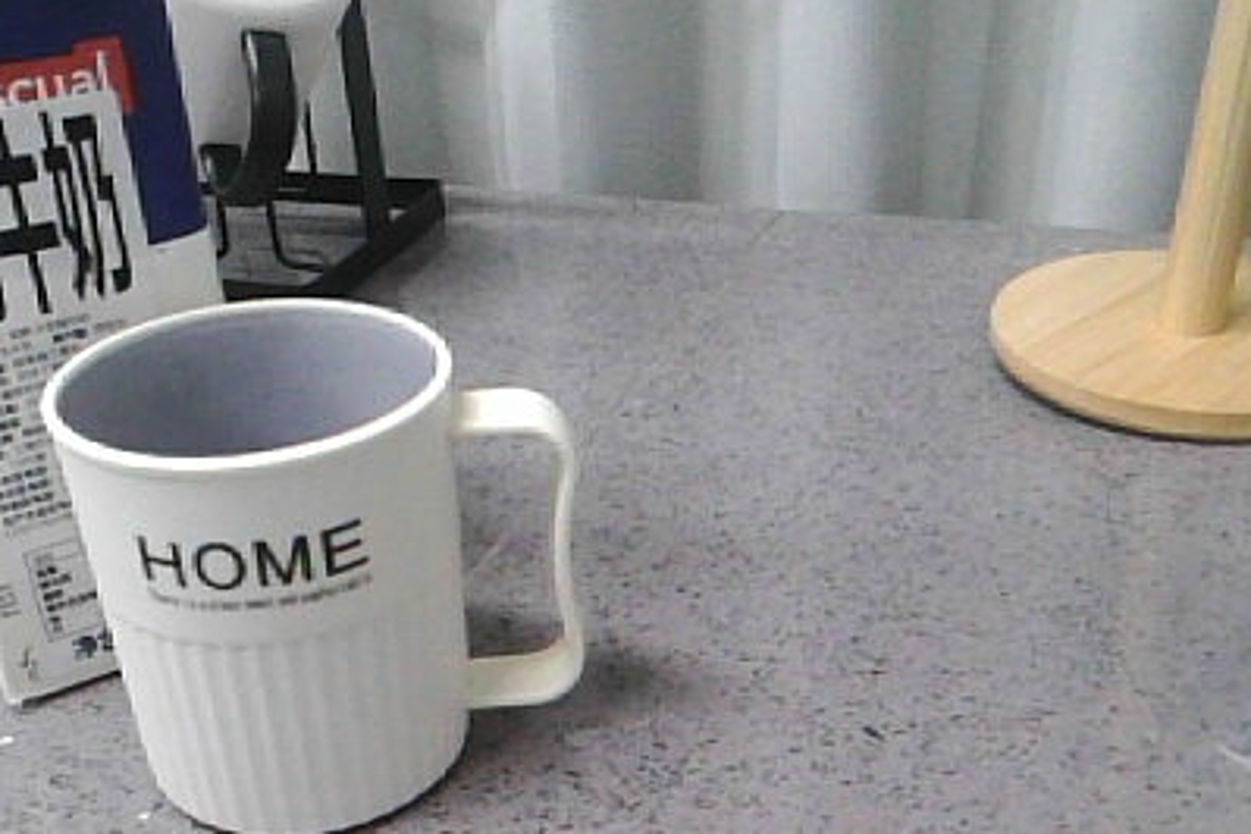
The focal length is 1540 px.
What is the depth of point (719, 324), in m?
0.575
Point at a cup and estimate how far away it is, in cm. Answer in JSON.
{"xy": [230, 603], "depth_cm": 30.3}
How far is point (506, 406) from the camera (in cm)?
32.5
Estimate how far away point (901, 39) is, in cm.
65.3
